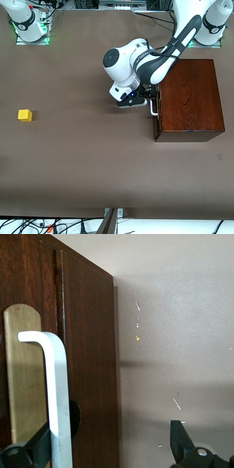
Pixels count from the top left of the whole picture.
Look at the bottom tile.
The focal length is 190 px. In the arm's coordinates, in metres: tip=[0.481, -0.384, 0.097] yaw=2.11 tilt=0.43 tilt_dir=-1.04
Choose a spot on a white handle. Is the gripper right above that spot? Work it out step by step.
White handle: at (57, 395)
Where the gripper would land: (152, 391)
Error right in the picture: about -0.019 m
Error up in the picture: about 0.037 m, ignoring height (the point only appears below the landing spot because of the viewpoint)
Picture right, in the arm's axes = (cos(yaw), sin(yaw)) = (cos(2.11), sin(2.11)) = (-0.513, 0.858)
Picture up, in the arm's axes = (-sin(yaw), cos(yaw)) = (-0.858, -0.513)
Move = error right * picture right + error up * picture up = -0.019 * (-0.513, 0.858) + 0.037 * (-0.858, -0.513) = (-0.022, -0.035) m
Goal = tip + move = (0.481, -0.384) + (-0.022, -0.035) = (0.459, -0.419) m
Distance to move = sqrt((-0.022)^2 + (-0.035)^2) = 0.041 m
Lined up (within 0.02 m)? 0.041 >= 0.02, so no
